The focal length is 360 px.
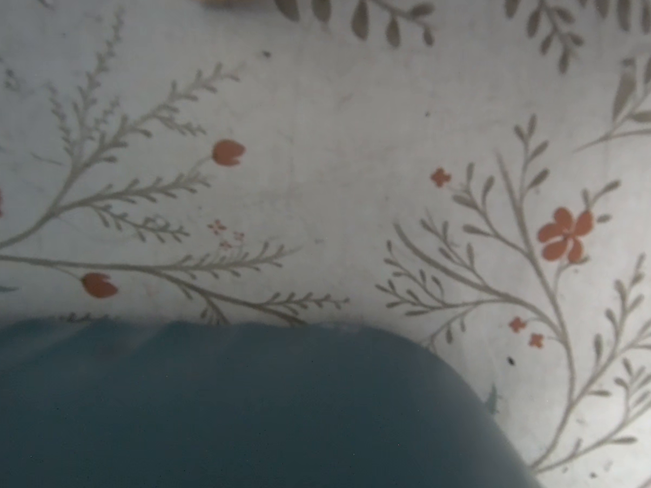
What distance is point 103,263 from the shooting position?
0.095 metres

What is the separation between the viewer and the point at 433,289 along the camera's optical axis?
0.088 m

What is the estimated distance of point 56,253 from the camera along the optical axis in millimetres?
96

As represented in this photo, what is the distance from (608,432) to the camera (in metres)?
0.091

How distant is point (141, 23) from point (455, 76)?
0.069 metres

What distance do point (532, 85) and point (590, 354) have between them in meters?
0.064

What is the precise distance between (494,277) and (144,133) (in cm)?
8.9

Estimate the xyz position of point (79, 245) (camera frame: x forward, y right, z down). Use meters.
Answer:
(0.095, -0.059, 0.001)

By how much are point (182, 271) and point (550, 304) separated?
0.092 m

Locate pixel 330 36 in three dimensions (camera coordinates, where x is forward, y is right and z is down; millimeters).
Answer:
(80, 2, -41)

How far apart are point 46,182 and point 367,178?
0.076 m

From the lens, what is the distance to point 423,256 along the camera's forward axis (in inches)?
3.42

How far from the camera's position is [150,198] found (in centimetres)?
9.1

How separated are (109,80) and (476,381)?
111 mm

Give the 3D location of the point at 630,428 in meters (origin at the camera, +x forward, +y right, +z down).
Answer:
(0.090, 0.084, 0.047)

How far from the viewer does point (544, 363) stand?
0.292ft

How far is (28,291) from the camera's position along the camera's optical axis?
0.098m

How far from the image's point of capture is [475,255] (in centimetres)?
8.6
